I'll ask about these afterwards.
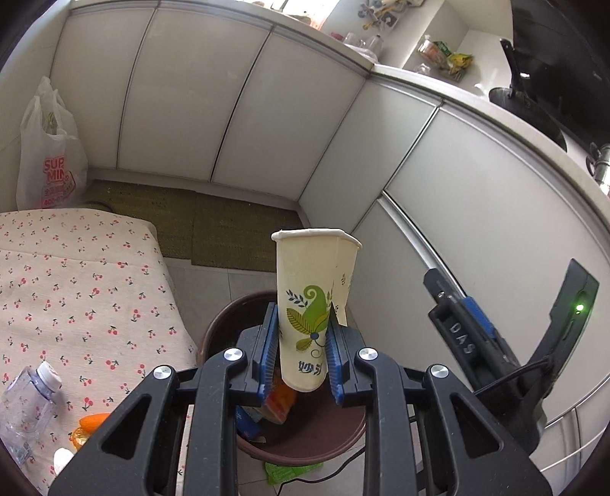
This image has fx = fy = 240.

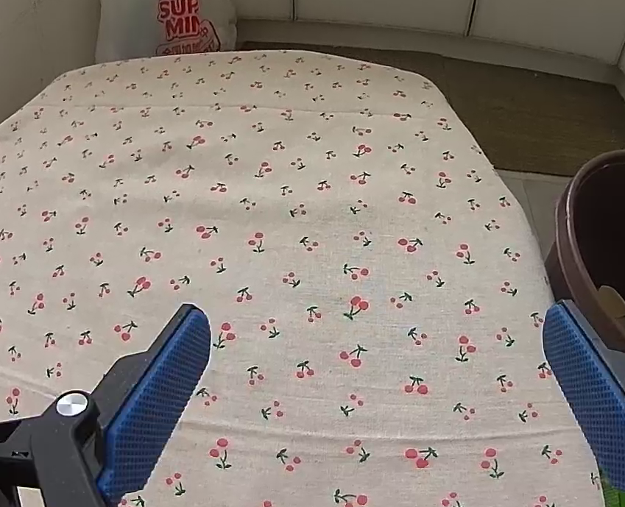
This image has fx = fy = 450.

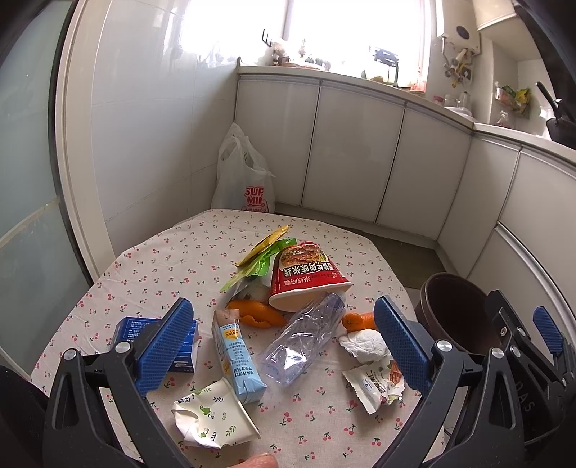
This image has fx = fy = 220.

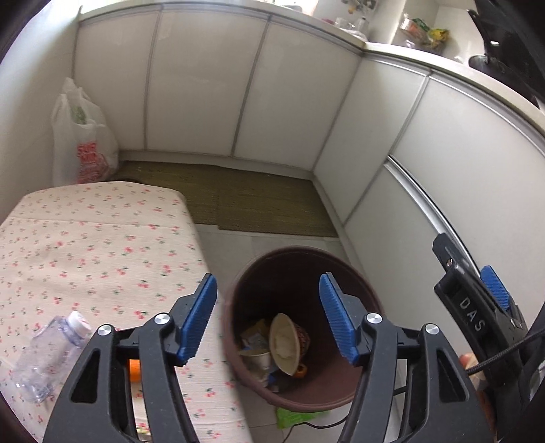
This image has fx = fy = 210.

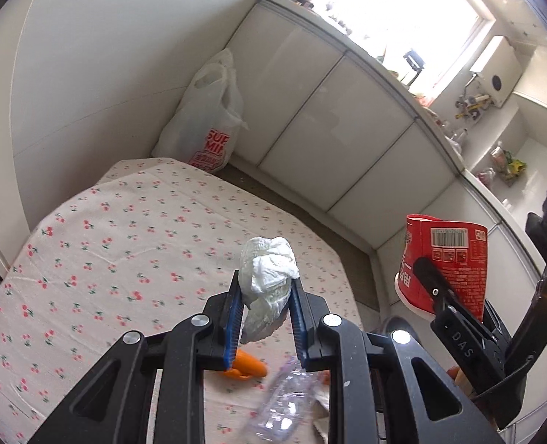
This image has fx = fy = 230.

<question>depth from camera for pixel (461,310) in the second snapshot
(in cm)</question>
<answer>29.2 cm</answer>
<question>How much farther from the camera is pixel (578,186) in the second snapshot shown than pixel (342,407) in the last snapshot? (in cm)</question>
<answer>28.3 cm</answer>
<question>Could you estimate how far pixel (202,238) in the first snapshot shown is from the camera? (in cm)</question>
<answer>74.9 cm</answer>
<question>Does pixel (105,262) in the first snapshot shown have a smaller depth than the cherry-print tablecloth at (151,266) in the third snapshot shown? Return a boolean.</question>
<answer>true</answer>
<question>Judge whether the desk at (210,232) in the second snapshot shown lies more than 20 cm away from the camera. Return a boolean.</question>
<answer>true</answer>
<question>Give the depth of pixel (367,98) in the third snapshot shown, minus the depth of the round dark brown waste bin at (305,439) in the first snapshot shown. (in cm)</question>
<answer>48.7 cm</answer>
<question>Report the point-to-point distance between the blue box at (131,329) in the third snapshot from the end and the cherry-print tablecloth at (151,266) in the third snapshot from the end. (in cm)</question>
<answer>18.9 cm</answer>
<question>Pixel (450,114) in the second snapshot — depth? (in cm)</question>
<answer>42.3 cm</answer>
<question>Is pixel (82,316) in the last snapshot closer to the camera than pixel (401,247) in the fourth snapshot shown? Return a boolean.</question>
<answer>true</answer>
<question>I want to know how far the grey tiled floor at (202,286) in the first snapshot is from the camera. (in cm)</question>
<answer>62.7 cm</answer>
